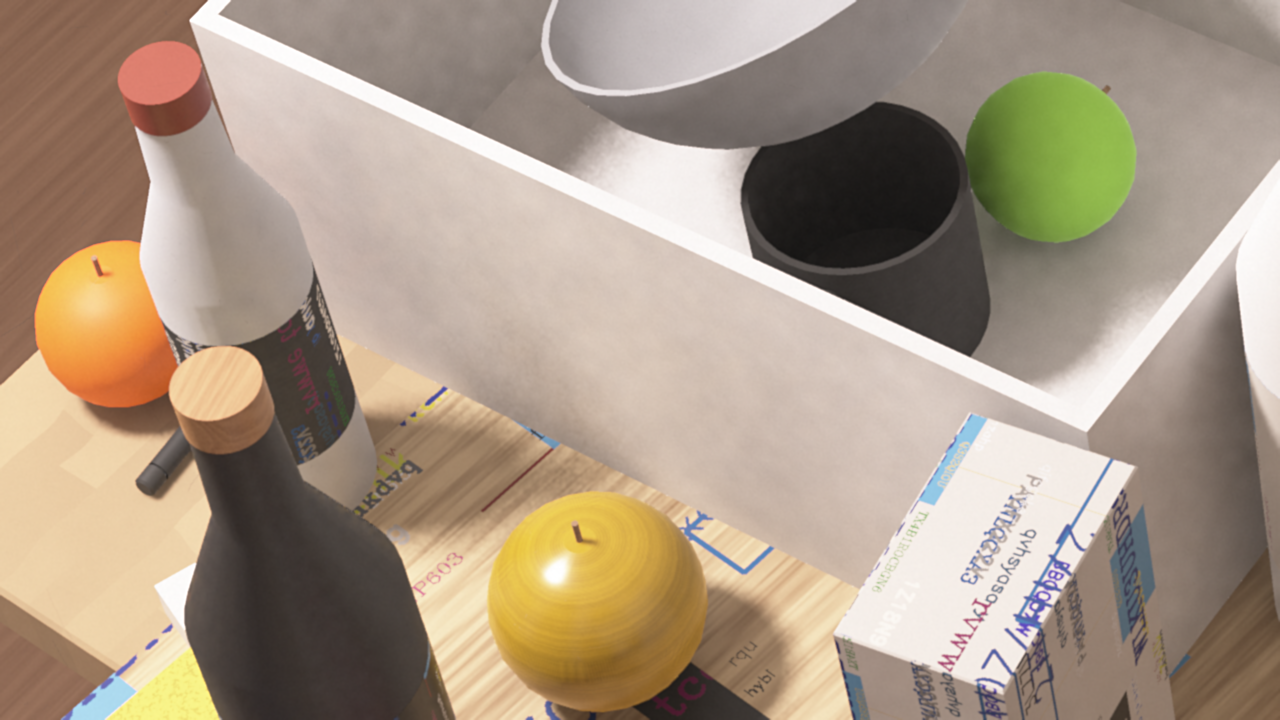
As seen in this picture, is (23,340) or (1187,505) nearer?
(1187,505)

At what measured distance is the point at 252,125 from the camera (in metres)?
1.91

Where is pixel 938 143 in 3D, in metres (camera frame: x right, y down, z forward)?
(0.113, -0.082, 1.912)

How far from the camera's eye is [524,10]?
2050 mm

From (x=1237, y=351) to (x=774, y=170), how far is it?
23.6 centimetres

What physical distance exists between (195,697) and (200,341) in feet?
0.43

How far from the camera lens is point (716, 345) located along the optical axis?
5.922ft

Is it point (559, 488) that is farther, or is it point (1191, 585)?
point (559, 488)

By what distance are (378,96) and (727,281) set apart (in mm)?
160

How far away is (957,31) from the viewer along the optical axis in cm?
203.9

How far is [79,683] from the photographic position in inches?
108.31

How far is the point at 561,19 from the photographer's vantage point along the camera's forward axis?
1943 mm

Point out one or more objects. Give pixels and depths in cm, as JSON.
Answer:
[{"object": "bottle", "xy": [240, 269], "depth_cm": 182.4}]

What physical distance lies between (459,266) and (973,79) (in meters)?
0.25

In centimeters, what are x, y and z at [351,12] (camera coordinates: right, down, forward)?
(-11.1, -13.4, 195.0)

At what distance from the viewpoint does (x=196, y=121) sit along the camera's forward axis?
1.78 metres

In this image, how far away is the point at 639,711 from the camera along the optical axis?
185.5 cm

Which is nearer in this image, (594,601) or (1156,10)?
(594,601)
